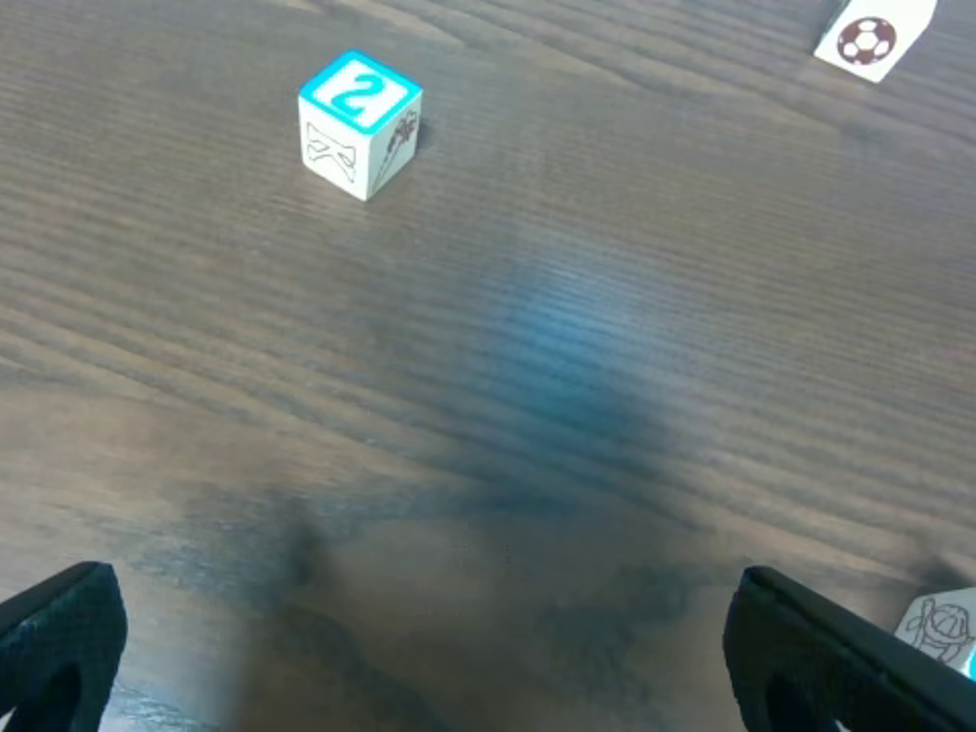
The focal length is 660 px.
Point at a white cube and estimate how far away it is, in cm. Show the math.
Position in the image: (358, 102)
Edges: (304, 90), (411, 156)
Apparent size = sqrt((411 - 304)**2 + (156 - 90)**2) = 126 px
Physical size ~ 4.3 cm
Depth = focal length * physical size / apparent size = 660 * 4.3 / 126 = 22.5 cm
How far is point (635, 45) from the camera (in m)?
0.28
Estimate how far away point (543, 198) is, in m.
0.24
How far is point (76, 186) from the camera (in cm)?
22.0
